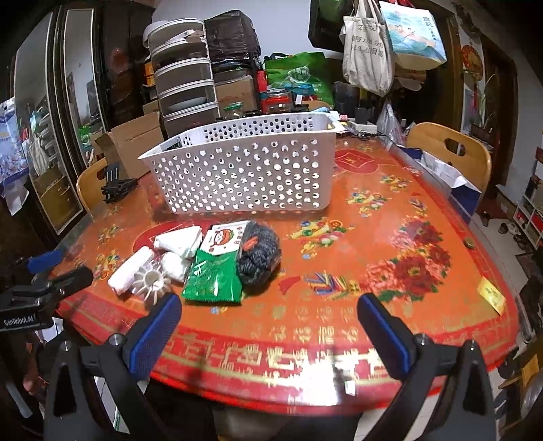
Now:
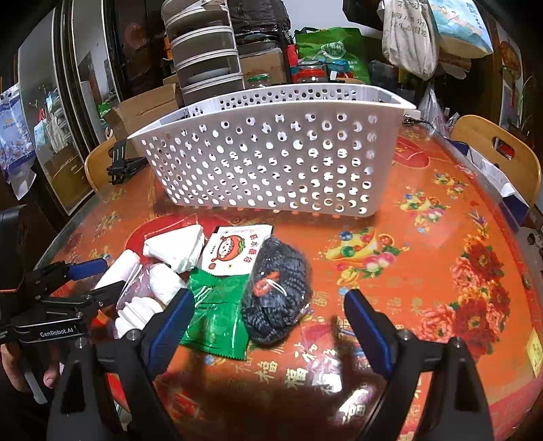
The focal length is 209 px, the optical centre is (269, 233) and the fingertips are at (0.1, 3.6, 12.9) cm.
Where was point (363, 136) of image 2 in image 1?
[309, 153]
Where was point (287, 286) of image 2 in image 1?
[263, 243]
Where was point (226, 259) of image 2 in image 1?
[221, 243]
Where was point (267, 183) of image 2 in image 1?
[247, 190]
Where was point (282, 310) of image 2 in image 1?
[262, 257]
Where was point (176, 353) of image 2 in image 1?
[188, 311]
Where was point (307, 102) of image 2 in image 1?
[271, 134]
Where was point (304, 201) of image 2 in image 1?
[273, 202]
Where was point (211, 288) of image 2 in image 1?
[211, 262]
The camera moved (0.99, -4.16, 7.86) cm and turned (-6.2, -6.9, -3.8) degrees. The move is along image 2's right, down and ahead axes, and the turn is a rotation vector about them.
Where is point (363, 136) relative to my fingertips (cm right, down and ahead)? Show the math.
Same point in image 1: (309, 153)
Lens distortion: too large to triangulate
Depth ≈ 13.2 cm
Right of the camera ≈ 7.0 cm
Down from the camera ≈ -7.2 cm
Offset = (right, down, depth) − fingertips = (7.0, -7.2, 13.2) − (0.1, 3.6, 12.9) = (6.9, -10.8, 0.3) cm
Is that point where the fingertips would close? no
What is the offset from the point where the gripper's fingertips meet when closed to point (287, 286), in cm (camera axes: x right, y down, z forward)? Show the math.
Same point in image 1: (263, 243)
Lens distortion: small
Corrected for the turn = (263, 243) rotated by (6.2, 6.9, 3.8) degrees = (288, 221)
Parallax in y = 221 − 286 = -65 px
Pixels from centre = 221 − 233 = -12 px
Depth = (focal length × move down − pixels from centre × move ahead) / parallax = (209 × (-4.16) − (-12) × 7.86) / (-65) = (-869.44 − (-94.32)) / (-65) = -775.12 / (-65) = 11.9 cm
Right of the camera ≈ 1.1 cm
Down from the camera ≈ 3.2 cm
Offset = (right, down, depth) − fingertips = (1.1, 3.2, 11.9) − (0.1, 3.6, 12.9) = (1.0, -0.4, -1.0) cm
Is that point where the fingertips would close? yes
